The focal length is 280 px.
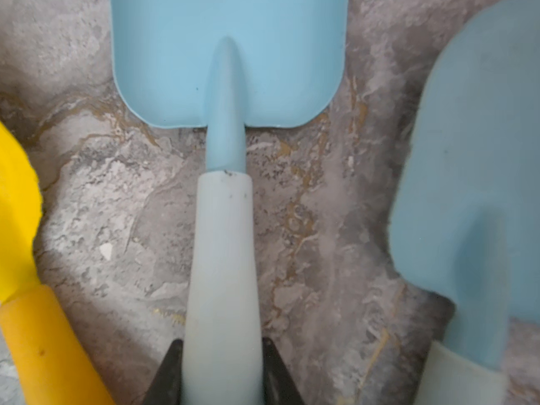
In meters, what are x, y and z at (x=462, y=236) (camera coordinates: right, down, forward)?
(0.060, 0.010, 0.099)

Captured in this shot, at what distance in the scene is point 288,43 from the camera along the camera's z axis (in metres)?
0.097

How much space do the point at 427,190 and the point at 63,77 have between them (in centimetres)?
13.5

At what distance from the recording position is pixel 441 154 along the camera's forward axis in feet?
0.316

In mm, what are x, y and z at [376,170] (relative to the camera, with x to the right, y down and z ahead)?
(36, -10, 105)

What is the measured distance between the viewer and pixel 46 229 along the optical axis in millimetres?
99

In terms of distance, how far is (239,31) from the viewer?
0.097 metres

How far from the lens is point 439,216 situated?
9.8 cm

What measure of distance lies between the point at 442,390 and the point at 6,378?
158mm

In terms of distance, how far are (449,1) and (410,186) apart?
0.063 metres

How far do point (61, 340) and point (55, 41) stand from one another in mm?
105

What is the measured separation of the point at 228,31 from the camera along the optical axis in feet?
0.316

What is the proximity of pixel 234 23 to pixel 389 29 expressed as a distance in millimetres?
55

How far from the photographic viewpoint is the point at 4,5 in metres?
0.097

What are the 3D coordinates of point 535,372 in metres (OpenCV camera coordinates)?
(0.086, 0.052, 0.108)

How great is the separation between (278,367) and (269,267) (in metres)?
0.037

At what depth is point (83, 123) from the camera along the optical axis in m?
0.099

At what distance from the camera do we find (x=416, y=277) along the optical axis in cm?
9.7
